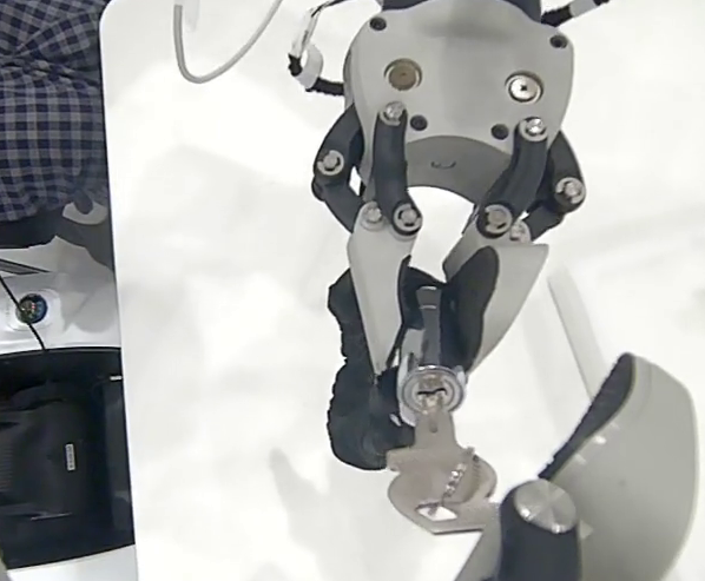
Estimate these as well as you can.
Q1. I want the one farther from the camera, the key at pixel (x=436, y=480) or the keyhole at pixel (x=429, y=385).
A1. the keyhole

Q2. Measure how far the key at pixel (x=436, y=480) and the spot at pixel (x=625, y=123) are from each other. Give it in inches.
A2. approximately 19.9 in

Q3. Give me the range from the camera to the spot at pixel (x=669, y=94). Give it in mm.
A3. approximately 563 mm

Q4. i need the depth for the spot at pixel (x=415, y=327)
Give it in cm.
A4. approximately 18.8 cm

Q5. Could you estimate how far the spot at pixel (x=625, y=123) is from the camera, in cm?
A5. approximately 55.4 cm

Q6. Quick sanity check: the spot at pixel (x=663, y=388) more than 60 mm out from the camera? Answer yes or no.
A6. yes

